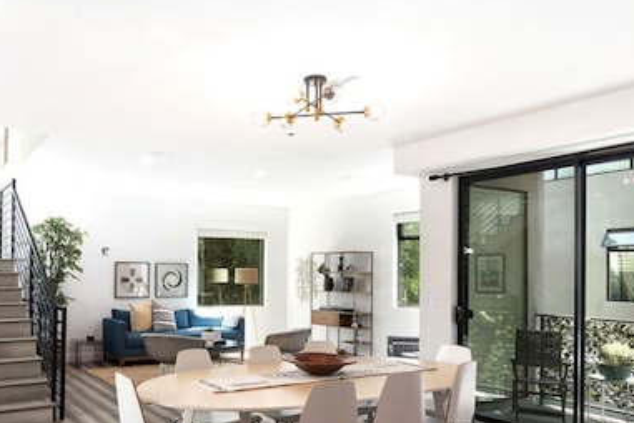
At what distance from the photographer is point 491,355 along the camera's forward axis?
5589 millimetres

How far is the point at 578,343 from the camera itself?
197 inches

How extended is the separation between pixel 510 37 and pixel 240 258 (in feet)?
25.0

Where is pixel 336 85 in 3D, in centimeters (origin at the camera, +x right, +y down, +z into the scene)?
(12, -85, 413)

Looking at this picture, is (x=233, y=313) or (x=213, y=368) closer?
(x=213, y=368)

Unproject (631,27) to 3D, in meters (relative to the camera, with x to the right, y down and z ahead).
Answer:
(1.62, -0.95, 3.43)

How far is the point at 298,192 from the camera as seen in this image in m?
9.54

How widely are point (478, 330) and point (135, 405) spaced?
385 cm

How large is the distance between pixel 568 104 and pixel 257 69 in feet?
8.10

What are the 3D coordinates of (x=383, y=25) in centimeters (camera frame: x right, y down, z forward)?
(33, -98, 326)

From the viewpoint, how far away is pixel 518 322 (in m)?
5.45

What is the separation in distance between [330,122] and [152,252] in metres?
5.15

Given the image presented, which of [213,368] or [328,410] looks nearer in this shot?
[328,410]

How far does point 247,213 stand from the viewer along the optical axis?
34.8ft

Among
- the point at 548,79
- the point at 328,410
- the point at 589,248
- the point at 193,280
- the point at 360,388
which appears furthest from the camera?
the point at 193,280

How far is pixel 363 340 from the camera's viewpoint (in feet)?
30.8

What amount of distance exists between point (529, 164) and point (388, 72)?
2.04 metres

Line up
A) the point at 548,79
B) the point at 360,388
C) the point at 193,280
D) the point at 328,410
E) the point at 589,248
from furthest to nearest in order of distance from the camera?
the point at 193,280, the point at 589,248, the point at 548,79, the point at 360,388, the point at 328,410

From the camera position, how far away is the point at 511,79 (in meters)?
4.21

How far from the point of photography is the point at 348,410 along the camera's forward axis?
2864 mm

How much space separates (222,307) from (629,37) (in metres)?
7.72

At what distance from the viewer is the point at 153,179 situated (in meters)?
8.05

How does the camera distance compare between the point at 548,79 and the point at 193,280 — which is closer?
the point at 548,79
